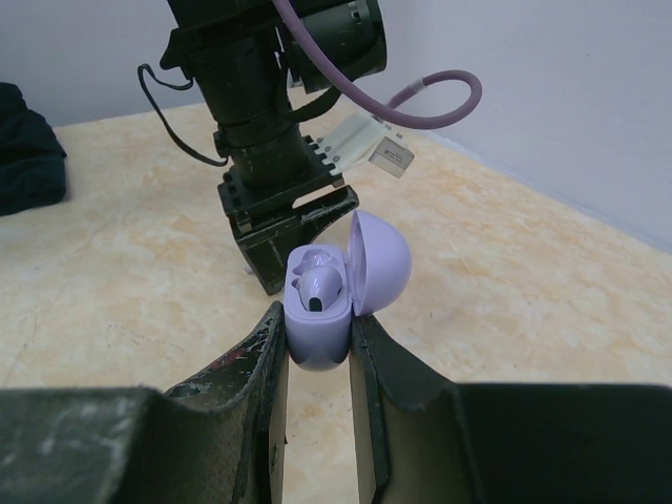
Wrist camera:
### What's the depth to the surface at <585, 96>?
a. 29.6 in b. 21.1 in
b

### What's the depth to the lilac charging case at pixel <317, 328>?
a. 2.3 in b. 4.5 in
b

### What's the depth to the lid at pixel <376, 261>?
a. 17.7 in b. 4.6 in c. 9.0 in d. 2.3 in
b

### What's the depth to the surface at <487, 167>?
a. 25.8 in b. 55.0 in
a

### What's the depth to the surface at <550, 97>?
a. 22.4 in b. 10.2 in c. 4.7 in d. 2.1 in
a

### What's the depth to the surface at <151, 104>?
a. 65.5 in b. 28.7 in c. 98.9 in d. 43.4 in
b

